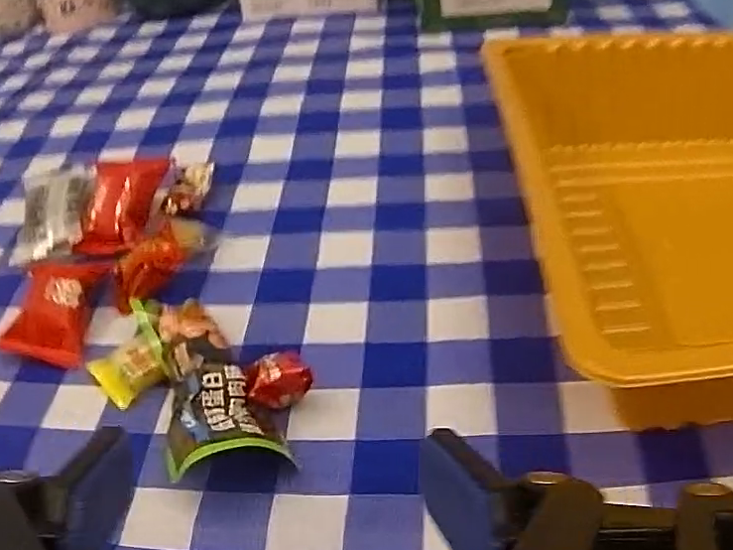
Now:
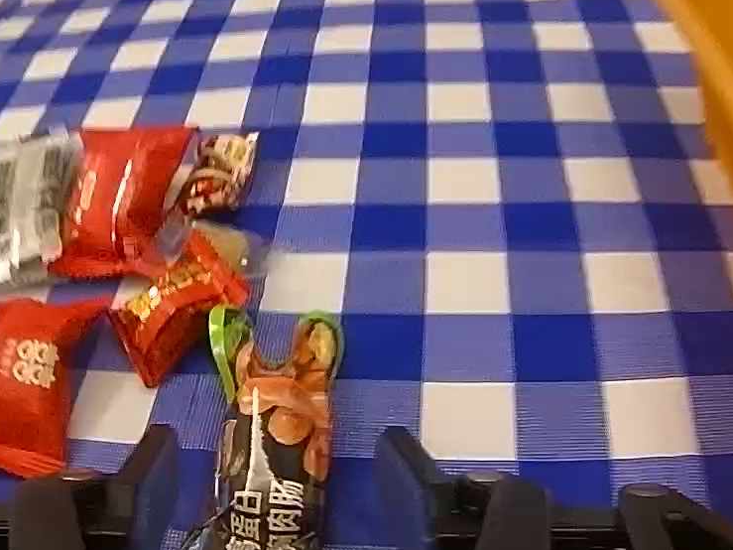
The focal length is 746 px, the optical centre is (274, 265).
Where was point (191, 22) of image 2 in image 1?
[174, 95]
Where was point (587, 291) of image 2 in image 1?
[426, 251]
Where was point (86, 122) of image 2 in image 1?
[100, 159]
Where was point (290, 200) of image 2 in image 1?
[234, 208]
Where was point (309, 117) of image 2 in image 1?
[253, 157]
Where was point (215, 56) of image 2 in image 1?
[190, 119]
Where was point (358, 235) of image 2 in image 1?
[278, 227]
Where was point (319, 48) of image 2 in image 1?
[265, 111]
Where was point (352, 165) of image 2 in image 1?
[279, 185]
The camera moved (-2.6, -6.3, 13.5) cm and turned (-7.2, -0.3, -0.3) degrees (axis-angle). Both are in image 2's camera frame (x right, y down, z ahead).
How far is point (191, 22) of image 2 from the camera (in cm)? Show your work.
In image 1: (174, 95)
Lens distortion: too large to triangulate
Depth: about 41.9 cm
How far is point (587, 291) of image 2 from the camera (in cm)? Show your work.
In image 1: (426, 251)
Lens distortion: too large to triangulate
Depth: about 23.8 cm
